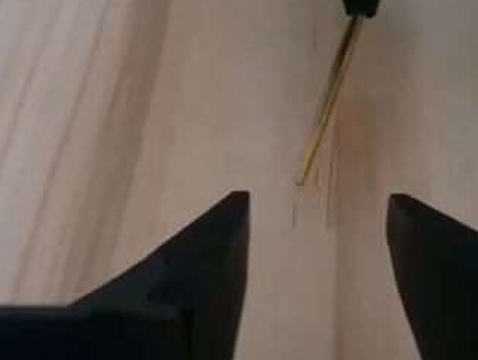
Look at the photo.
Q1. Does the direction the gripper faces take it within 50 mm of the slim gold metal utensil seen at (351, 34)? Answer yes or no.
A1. yes

